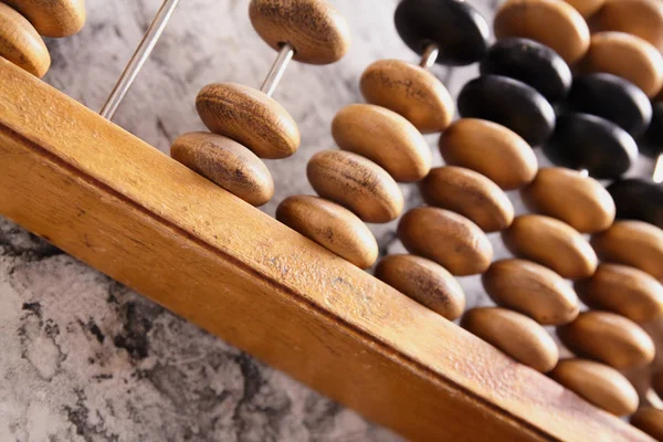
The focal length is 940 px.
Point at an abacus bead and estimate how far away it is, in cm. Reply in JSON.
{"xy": [249, 118], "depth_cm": 18.7}
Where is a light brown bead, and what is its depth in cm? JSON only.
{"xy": [225, 165], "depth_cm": 18.5}
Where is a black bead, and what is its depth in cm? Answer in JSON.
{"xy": [508, 106], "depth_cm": 21.6}
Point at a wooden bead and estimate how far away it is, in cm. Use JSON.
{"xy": [383, 140], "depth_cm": 20.0}
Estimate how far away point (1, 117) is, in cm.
17.3
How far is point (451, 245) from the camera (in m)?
0.204
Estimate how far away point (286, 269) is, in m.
0.187
